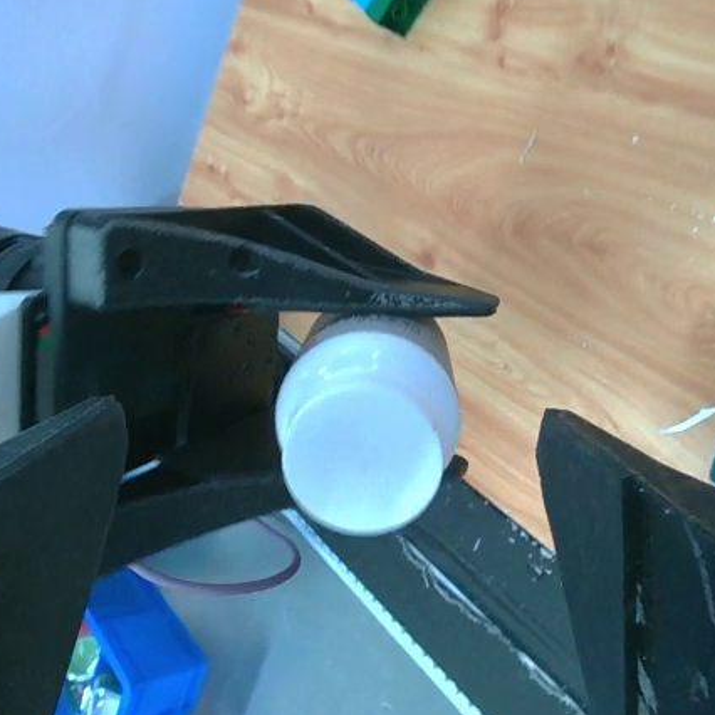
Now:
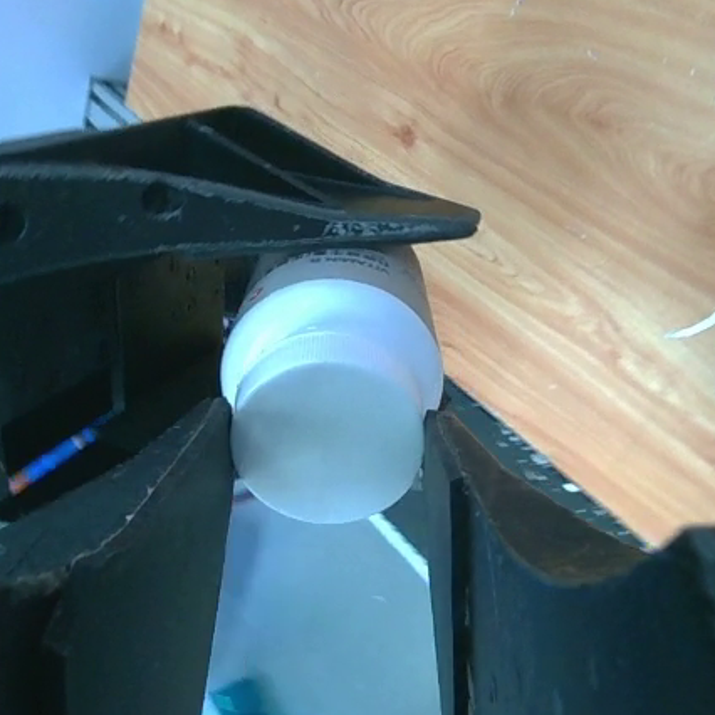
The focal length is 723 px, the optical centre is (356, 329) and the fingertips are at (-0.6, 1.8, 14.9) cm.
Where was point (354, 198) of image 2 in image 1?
[393, 281]
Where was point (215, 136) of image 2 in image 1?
[285, 223]
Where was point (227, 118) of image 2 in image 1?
[294, 211]
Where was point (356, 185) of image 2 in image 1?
[395, 271]
